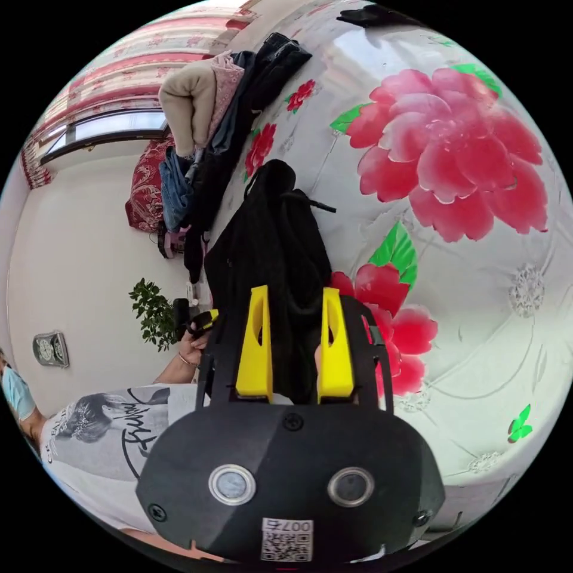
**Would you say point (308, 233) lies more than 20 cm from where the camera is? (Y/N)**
N

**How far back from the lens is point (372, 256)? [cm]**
Somewhere near 12.1 cm.

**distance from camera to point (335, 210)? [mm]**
Close to 145 mm.

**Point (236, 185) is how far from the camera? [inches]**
Looks like 15.1 in.

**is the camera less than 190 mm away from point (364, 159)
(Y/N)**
Y

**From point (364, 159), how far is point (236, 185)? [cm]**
approx 38.4 cm

